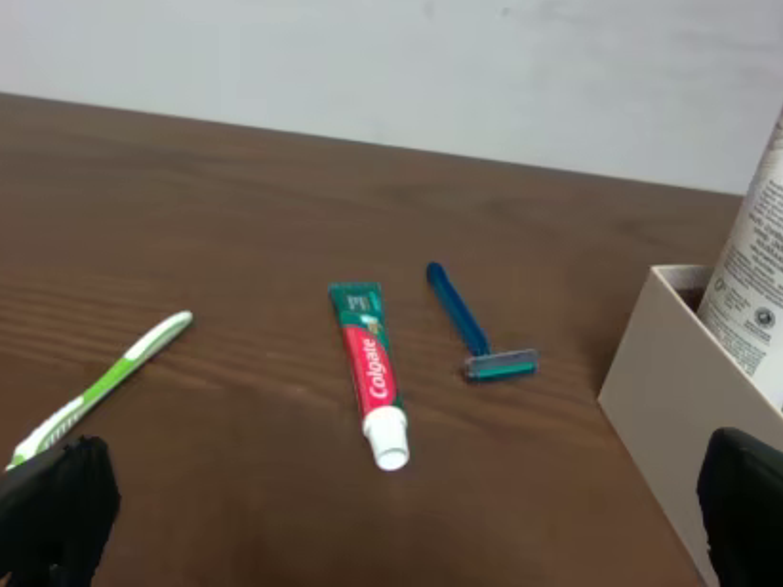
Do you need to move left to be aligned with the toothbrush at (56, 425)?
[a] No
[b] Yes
[b] Yes
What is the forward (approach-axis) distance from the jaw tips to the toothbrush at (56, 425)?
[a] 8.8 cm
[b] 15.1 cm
[b] 15.1 cm
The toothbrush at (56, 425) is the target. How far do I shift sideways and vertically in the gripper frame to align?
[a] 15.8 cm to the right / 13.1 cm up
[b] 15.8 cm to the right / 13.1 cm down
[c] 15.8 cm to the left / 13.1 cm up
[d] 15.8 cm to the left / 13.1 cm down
[d] 15.8 cm to the left / 13.1 cm down
